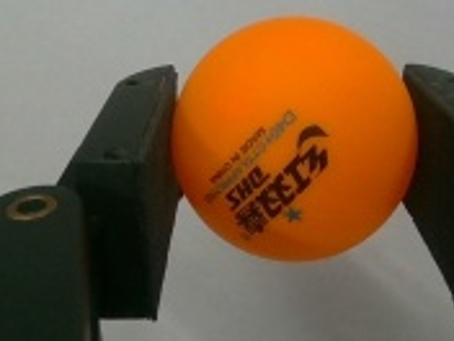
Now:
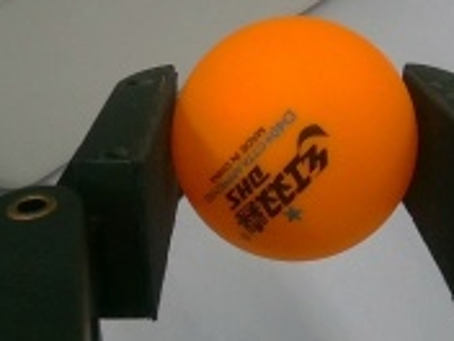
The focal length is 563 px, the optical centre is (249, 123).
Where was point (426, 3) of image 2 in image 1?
out of view
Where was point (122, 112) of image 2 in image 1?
on the gripper
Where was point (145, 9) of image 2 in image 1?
out of view
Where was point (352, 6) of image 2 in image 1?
out of view
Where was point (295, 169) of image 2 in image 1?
moved
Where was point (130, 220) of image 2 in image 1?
on the gripper
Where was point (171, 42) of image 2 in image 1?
out of view
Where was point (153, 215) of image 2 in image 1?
on the gripper
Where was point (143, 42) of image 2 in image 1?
out of view
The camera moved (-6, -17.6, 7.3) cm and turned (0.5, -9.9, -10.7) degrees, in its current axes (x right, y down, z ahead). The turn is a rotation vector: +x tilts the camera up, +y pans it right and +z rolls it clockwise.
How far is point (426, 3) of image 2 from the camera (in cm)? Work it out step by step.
In image 1: out of view, so can't triangulate
Estimated depth ≈ 26.1 cm
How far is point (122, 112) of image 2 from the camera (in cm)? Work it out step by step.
In image 1: it moves with the camera, so can't triangulate
Estimated depth ≈ 8.8 cm
